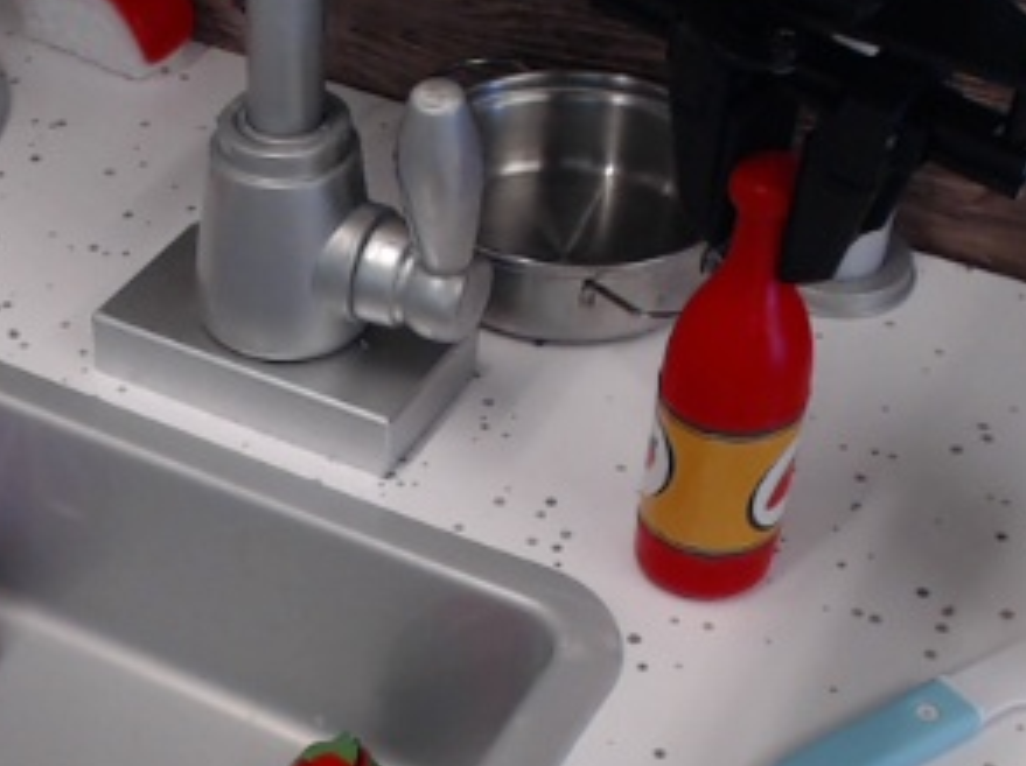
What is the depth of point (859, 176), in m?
0.420
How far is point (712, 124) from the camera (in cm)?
43.7
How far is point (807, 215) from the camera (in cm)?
43.7
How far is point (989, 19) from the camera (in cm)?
40.0
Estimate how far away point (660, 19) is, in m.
0.440
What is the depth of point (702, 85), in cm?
43.2
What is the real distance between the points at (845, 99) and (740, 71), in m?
0.025
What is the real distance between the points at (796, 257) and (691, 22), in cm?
5.5
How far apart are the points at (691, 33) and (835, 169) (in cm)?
4.0
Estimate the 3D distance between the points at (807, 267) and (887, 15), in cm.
6.0
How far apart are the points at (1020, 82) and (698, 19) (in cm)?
6.7
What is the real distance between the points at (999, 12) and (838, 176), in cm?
4.2
